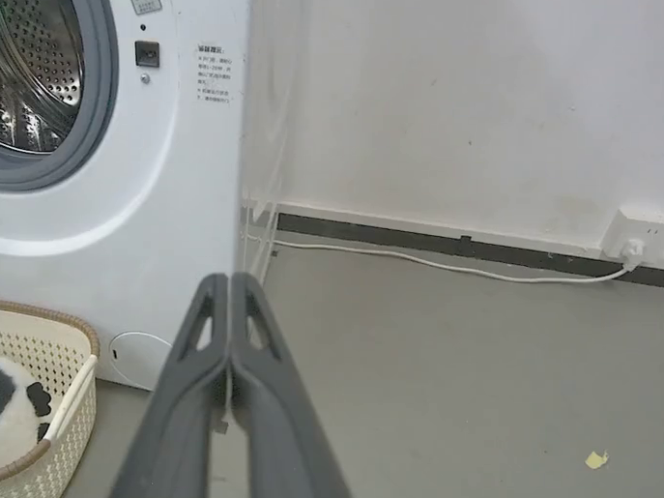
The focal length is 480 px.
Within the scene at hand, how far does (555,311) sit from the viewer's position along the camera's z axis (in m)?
0.994

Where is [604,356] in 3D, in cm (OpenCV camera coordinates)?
(44.8, 18.1, 90.7)

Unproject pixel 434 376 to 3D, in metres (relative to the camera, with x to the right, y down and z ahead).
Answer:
(0.156, 0.202, 0.801)

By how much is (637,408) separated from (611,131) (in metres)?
0.468

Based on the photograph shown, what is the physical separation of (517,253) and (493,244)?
2.12 inches

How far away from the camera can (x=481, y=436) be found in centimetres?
71.8

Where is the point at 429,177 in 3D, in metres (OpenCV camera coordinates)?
(0.184, -0.141, 1.006)

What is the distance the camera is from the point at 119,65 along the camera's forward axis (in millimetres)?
411

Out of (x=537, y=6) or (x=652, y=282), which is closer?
(x=537, y=6)

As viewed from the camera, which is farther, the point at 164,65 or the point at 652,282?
the point at 652,282

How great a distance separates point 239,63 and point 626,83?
77.3 cm

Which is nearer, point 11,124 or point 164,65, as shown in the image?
point 164,65

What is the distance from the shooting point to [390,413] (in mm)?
721

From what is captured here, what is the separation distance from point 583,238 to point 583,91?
0.295m

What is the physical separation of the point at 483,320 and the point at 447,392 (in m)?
0.205

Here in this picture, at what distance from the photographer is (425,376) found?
2.616 ft

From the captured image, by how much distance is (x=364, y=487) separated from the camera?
0.613 metres

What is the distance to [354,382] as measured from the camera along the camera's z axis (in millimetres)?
758

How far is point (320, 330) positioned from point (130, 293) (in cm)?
39.2

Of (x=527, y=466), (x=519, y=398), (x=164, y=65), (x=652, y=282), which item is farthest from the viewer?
(x=652, y=282)

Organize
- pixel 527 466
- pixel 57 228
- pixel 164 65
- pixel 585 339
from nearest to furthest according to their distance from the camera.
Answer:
pixel 164 65 < pixel 57 228 < pixel 527 466 < pixel 585 339

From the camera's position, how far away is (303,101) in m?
0.930

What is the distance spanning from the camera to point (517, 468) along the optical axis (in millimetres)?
684
